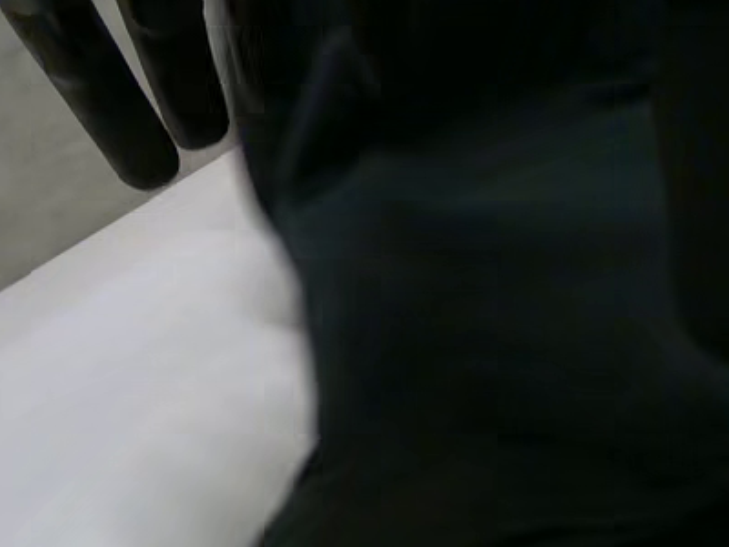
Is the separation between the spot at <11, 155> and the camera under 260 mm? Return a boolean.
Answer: false
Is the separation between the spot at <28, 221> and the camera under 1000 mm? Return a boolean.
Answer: true
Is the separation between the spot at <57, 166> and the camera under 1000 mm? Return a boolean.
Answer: true
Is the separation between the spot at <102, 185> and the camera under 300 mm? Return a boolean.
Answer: false
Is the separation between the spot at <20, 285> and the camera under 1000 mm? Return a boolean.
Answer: true
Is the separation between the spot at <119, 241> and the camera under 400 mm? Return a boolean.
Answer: false
